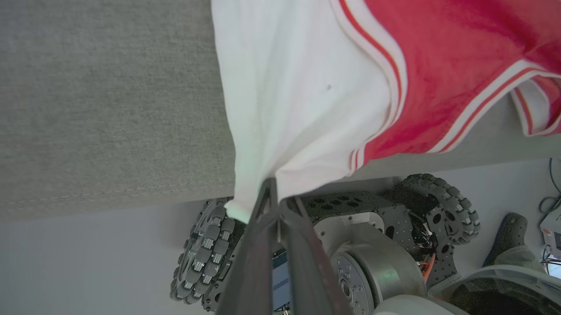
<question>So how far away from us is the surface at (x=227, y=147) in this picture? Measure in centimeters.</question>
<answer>That's 14.8 centimeters.</answer>
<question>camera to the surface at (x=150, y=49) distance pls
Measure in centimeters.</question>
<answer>I'd estimate 11.9 centimeters.</answer>
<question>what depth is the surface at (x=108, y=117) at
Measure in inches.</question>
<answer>Its depth is about 5.0 inches.</answer>
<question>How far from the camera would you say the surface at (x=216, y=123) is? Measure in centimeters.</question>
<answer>Close to 14.0 centimeters.</answer>
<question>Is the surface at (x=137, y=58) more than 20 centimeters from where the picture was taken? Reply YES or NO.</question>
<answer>NO.</answer>
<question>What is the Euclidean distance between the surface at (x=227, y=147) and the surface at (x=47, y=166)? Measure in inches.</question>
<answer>Looks like 4.5 inches.</answer>
